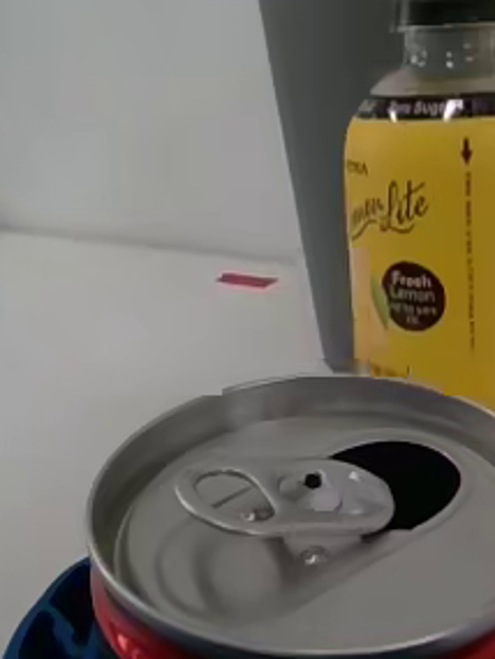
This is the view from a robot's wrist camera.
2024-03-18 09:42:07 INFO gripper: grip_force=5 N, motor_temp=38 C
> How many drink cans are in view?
Just one can.
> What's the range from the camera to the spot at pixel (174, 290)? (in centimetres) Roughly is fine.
64
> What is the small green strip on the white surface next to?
The small strip on the white surface is red, not green, and it lies near the grey panel.
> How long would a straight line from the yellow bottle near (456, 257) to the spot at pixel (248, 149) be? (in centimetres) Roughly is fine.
44
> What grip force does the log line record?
The log line records a grip force of 5 N.
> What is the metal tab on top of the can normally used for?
It is pulled up to open the can so the drink can be poured or sipped.
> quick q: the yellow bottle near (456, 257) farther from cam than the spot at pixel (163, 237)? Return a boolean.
false
